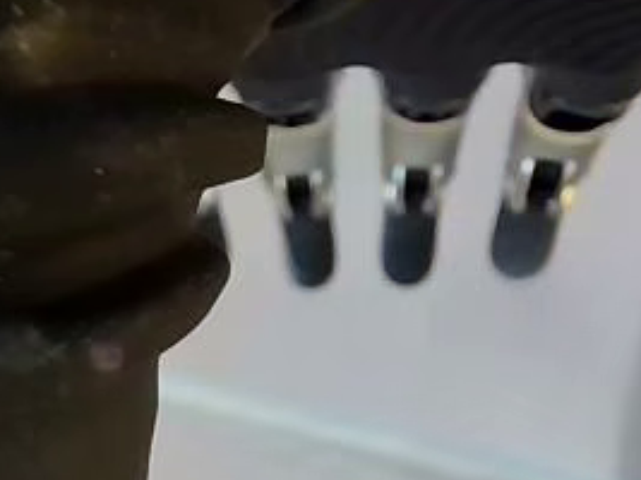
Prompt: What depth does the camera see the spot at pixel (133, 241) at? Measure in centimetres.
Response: 6.6 centimetres

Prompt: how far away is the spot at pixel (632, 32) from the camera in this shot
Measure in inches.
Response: 3.8 inches

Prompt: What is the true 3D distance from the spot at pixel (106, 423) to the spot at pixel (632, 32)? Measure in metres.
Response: 0.078 metres

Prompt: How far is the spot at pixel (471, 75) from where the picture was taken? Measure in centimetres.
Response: 10.9 centimetres

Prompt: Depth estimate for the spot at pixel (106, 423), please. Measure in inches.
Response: 2.6 inches

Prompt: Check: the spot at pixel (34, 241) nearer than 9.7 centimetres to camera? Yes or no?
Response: yes

